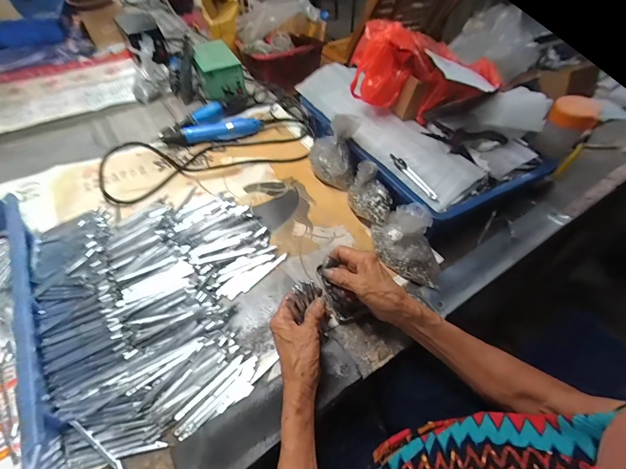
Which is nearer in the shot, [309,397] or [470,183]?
[309,397]

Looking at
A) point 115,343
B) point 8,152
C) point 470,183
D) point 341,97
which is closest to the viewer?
point 115,343

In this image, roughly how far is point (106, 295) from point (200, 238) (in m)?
0.149

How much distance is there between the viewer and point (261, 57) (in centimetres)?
104.2

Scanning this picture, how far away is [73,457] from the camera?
0.327 meters

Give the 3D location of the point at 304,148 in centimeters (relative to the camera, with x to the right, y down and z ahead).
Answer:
(-1.9, -18.9, 68.5)

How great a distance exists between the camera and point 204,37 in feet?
4.226

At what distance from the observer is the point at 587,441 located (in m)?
0.258

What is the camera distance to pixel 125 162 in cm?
65.3

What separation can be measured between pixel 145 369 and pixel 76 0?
139.5 centimetres

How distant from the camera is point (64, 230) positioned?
1.683 feet

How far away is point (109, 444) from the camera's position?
12.98 inches

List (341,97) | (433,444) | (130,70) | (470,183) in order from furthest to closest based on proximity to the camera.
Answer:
1. (130,70)
2. (341,97)
3. (470,183)
4. (433,444)

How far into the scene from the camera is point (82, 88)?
91.2 cm

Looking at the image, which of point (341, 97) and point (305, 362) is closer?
point (305, 362)

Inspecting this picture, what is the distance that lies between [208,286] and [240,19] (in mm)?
1103

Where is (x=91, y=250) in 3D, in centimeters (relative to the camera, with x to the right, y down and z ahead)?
(-31.9, 2.3, 44.8)

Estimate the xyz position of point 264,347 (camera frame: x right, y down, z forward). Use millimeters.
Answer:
(-63, 147, 406)

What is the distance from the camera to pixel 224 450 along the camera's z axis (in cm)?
32.8

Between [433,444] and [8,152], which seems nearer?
[433,444]

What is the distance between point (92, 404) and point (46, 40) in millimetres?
1417

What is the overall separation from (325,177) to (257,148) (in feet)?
0.612

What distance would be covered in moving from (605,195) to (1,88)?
1.519 meters
